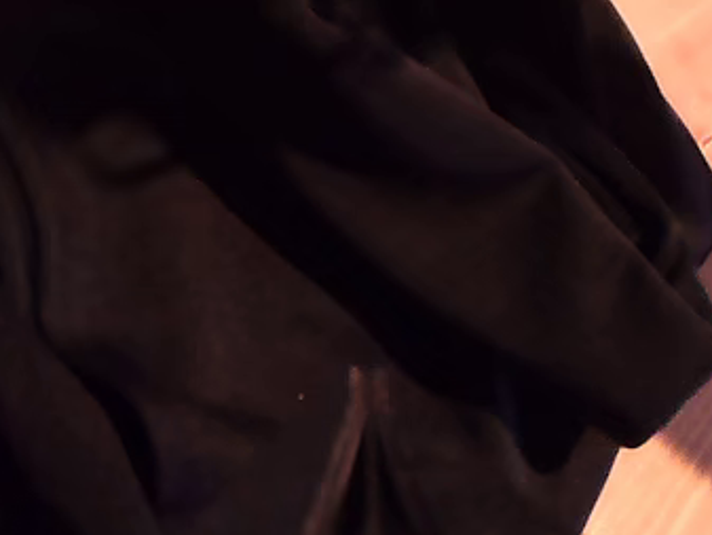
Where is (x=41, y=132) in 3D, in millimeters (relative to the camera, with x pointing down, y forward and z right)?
(-32, 220, -73)

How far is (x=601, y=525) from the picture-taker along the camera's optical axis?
0.969ft

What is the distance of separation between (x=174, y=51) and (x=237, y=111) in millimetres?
22

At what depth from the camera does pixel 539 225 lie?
0.274 metres

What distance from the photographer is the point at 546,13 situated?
0.305 meters

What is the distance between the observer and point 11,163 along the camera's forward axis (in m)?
0.217

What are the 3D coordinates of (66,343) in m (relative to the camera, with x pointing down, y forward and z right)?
(0.016, 0.207, -0.062)

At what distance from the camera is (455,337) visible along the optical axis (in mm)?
264

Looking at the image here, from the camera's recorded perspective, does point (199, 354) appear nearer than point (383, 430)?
No

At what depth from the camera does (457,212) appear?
0.874ft

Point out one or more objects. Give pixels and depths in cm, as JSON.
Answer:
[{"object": "shorts", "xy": [176, 244], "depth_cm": 23.2}]

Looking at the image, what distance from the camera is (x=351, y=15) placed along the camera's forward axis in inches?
11.03

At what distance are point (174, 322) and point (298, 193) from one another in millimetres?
49

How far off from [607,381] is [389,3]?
131 millimetres

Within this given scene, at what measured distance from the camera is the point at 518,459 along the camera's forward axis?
27.1 centimetres

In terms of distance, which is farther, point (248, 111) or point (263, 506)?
point (248, 111)

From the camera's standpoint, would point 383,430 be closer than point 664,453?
Yes

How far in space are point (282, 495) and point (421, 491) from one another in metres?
0.014
